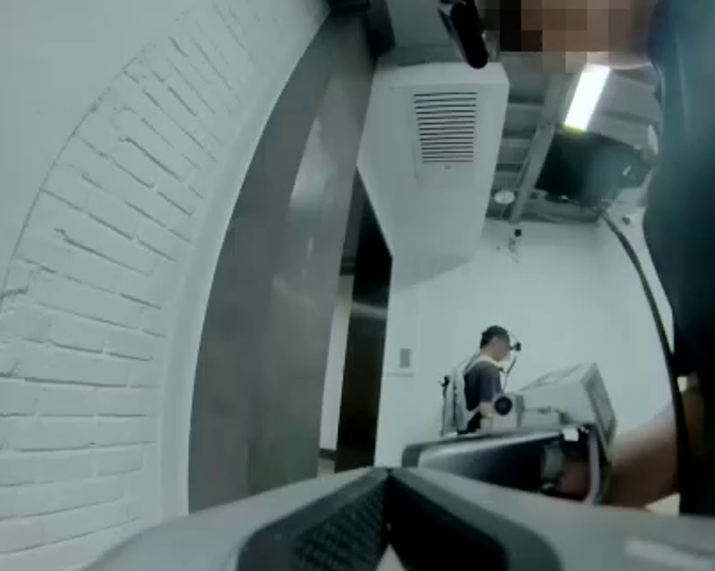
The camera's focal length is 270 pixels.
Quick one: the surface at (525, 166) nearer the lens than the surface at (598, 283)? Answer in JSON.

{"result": true}

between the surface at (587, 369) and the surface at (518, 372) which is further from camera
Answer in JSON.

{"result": "surface at (518, 372)"}

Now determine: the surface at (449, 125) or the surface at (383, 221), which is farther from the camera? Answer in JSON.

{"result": "surface at (383, 221)"}

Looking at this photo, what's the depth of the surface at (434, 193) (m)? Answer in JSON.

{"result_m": 2.37}

